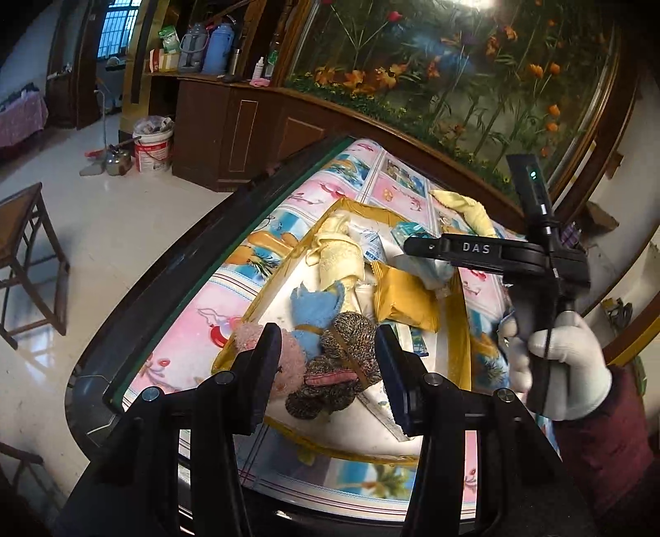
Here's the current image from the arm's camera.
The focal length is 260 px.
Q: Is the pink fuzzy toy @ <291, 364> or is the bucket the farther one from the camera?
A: The bucket.
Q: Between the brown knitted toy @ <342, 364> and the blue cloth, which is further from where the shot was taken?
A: The blue cloth.
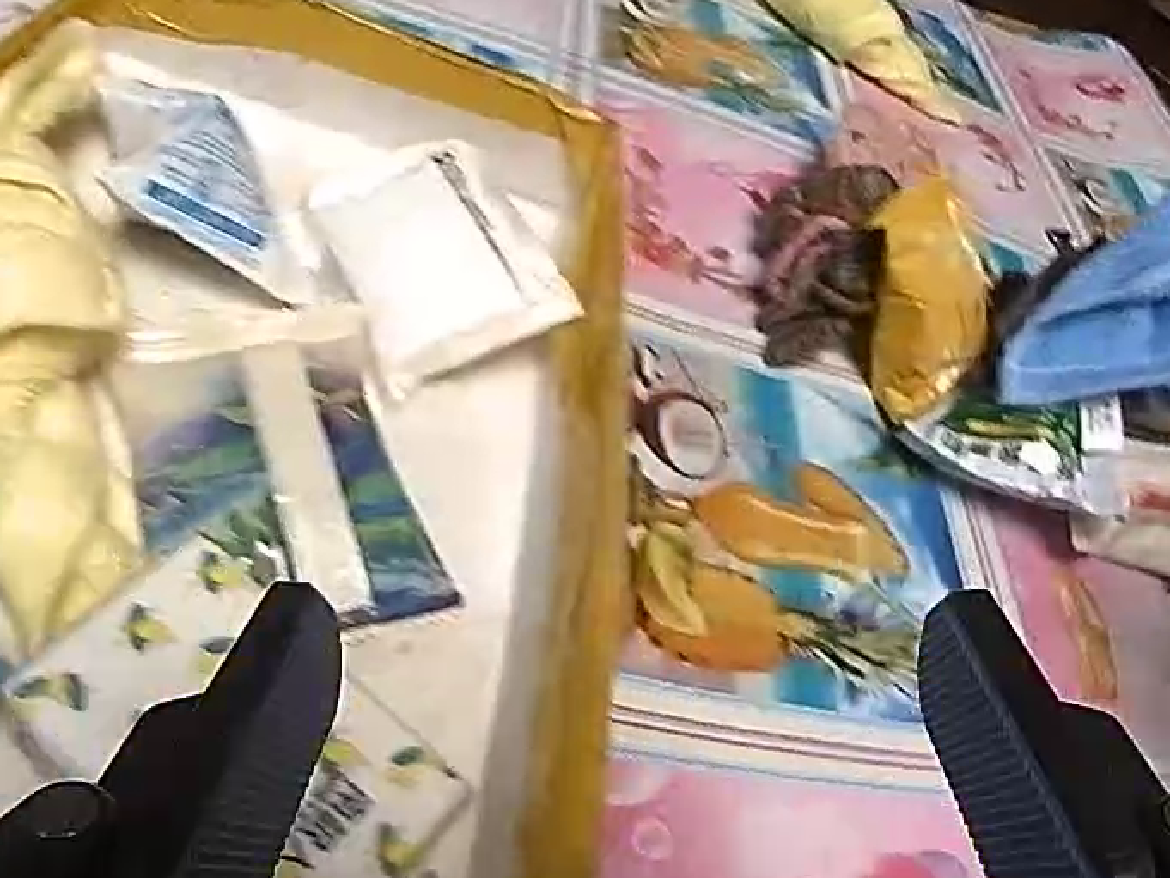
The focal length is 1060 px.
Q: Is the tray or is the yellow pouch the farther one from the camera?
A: The yellow pouch.
